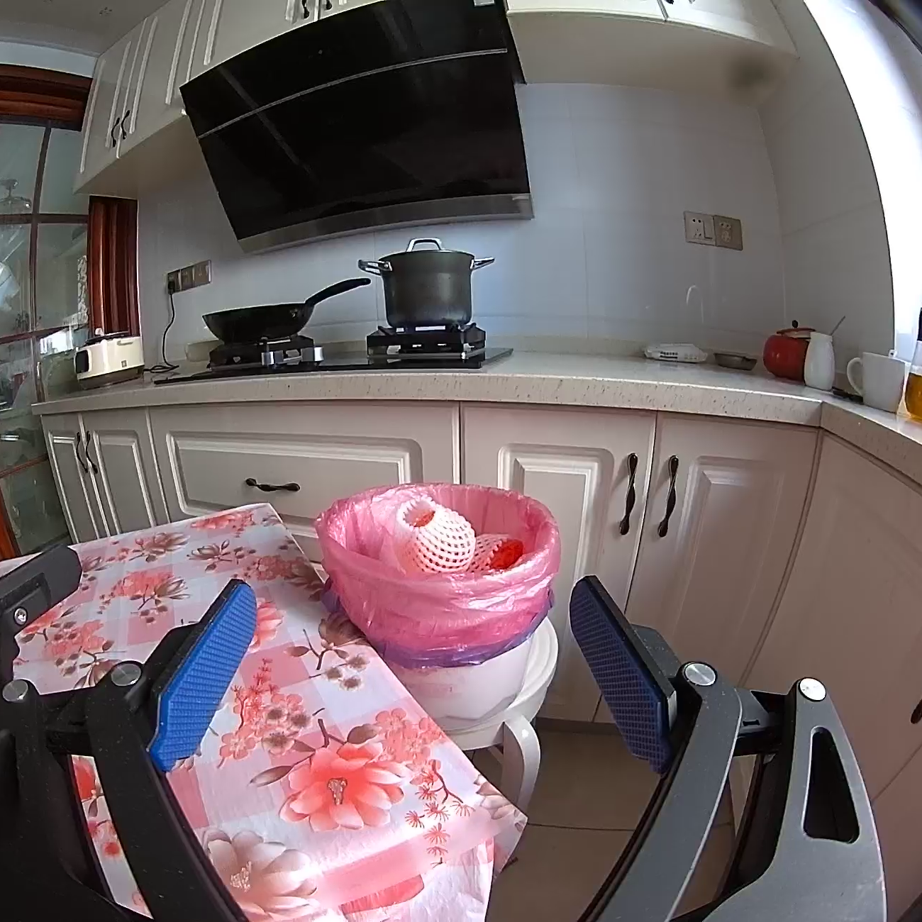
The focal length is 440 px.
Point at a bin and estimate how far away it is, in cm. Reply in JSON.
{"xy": [437, 618], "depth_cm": 35.6}
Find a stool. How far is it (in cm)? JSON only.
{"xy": [518, 710], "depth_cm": 47.0}
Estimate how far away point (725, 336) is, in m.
0.924
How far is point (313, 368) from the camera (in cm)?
77.8
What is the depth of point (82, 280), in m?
1.376
